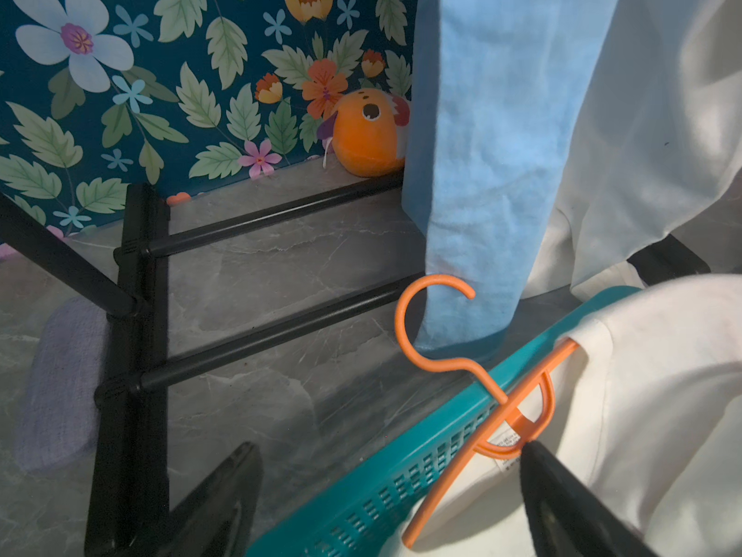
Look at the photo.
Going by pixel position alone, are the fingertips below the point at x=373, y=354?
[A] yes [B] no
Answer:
A
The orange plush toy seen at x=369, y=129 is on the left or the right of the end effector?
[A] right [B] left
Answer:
B
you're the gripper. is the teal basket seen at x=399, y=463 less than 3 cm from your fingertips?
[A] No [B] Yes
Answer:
A
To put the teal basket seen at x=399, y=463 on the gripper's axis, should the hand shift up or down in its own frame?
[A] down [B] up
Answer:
A
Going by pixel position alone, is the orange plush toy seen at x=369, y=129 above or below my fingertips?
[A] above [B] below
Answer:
A
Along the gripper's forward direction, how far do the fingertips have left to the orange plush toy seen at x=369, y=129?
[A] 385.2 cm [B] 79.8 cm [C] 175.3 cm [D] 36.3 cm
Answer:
D
